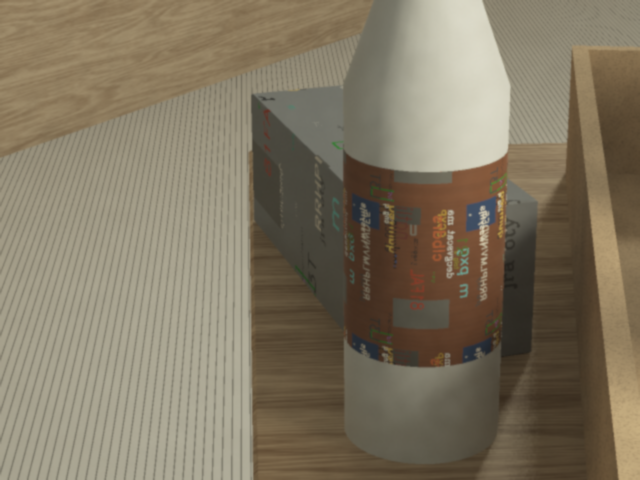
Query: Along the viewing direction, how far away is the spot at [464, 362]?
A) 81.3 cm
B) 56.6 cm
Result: B) 56.6 cm
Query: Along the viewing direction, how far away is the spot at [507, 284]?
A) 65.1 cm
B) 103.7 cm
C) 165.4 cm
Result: A) 65.1 cm
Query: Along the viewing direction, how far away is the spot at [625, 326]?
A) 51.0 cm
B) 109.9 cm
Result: A) 51.0 cm
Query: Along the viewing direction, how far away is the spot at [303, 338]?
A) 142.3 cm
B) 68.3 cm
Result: B) 68.3 cm
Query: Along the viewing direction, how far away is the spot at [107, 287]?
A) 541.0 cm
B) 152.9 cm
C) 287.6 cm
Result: C) 287.6 cm
